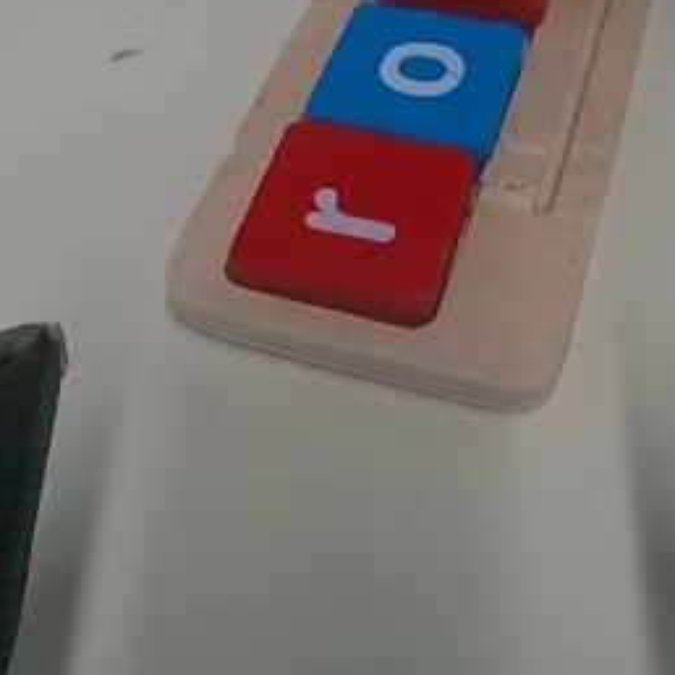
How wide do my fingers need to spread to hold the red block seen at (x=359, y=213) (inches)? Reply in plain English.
Width-wise, the red block seen at (x=359, y=213) comes in at 1.2 inches.

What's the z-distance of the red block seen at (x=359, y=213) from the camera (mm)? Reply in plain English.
The estimated depth of the red block seen at (x=359, y=213) from the camera is 151 millimeters.

